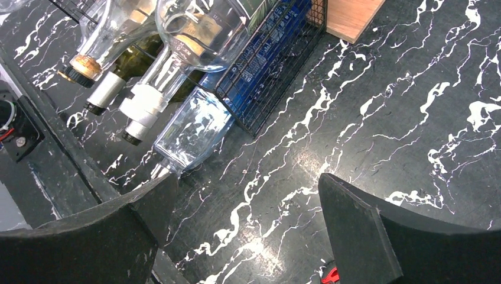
For the fingertips to be even with the wooden board at pixel (350, 13), the arm must advance 30.6 cm.
With respect to the fingers, the wooden board at pixel (350, 13) is located on the right.
Horizontally, the wine bottle at pixel (197, 127) is offset from the gripper to the left.
Along the gripper's pointing direction, the wine bottle at pixel (197, 127) lies ahead of the fingertips by 14.2 cm.
